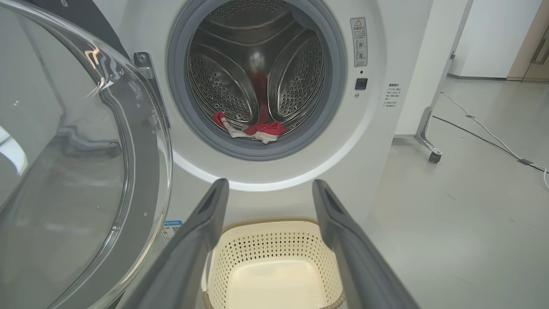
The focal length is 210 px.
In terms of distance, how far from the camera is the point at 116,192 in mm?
274

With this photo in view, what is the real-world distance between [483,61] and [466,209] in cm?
289.2

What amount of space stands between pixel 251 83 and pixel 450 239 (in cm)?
82.4

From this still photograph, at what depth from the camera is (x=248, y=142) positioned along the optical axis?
1.571ft

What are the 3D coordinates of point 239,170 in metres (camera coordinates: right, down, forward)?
(-0.079, 0.008, 0.481)

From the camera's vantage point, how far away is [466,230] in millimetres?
670

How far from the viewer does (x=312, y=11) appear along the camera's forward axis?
0.322m

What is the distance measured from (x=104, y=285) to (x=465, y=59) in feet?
12.100

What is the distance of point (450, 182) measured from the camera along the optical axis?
0.888 m

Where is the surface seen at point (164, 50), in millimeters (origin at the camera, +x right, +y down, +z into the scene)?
(-184, -197, 343)

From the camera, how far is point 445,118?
4.998 feet

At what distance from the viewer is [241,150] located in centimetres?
45.6

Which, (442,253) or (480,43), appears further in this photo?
(480,43)

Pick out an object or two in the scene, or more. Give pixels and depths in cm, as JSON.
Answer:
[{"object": "washing machine", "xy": [377, 141], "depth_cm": 45.1}, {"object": "cream basket", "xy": [274, 240], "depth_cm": 54.5}]

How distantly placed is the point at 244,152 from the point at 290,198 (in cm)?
16.4

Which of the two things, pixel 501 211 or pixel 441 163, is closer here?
pixel 501 211

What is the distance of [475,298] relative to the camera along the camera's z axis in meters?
0.488

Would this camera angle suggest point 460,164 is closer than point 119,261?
No
